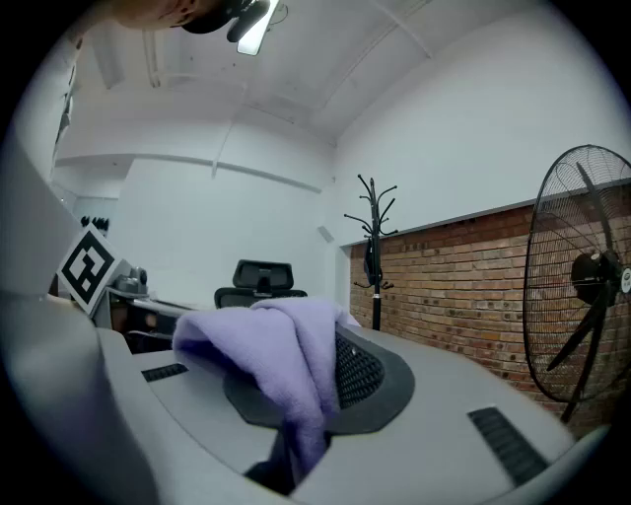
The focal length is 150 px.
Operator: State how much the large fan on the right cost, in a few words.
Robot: Can't tell from the photo.
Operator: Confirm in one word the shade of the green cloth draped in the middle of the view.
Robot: Purple
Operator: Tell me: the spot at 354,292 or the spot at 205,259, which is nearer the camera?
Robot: the spot at 205,259
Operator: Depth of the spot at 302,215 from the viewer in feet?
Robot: 5.4 feet
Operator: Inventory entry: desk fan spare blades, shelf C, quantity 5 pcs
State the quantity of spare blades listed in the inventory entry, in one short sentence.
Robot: The entry lists 5 pcs of spare blades.
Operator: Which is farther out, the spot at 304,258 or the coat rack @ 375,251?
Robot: the spot at 304,258
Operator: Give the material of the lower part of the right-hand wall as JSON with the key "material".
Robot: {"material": "brick"}
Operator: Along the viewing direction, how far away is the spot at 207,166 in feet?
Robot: 4.0 feet
